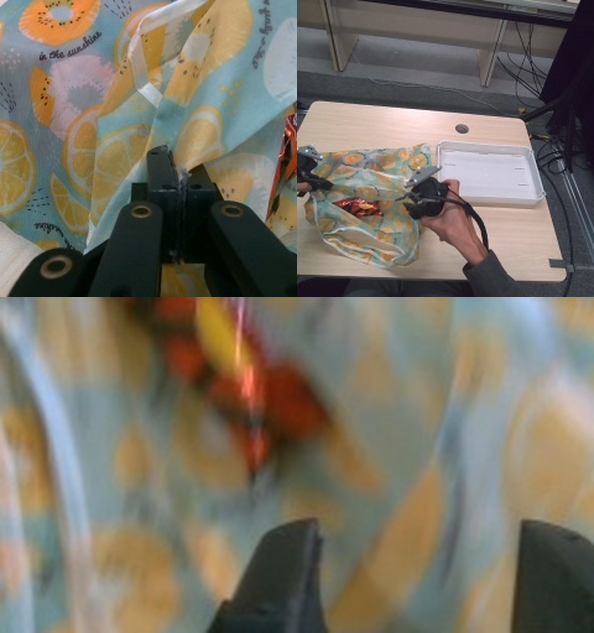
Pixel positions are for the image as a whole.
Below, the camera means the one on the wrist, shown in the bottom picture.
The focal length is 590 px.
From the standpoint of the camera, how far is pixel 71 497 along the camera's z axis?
21.5 centimetres

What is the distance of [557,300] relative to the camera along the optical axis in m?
0.26

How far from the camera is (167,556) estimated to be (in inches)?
8.28

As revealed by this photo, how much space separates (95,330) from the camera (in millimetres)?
230

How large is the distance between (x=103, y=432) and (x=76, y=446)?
0.034 ft

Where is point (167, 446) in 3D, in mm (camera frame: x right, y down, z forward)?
(-46, -6, 222)

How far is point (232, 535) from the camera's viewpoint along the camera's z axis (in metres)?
0.21

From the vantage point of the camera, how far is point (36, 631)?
0.661 ft

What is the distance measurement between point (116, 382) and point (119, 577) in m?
0.07

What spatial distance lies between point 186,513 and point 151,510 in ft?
0.04

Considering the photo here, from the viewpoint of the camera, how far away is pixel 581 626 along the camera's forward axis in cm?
7.2

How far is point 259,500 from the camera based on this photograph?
21.3 cm

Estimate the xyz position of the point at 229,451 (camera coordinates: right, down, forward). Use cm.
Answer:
(-2.3, -0.4, 21.6)

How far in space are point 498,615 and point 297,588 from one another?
0.14 meters

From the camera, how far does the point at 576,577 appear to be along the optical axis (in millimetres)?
77

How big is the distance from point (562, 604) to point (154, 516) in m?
0.16

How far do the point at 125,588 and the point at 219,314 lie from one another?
0.10 m

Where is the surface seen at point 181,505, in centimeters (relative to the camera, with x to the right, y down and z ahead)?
(-4.1, 1.5, 21.7)
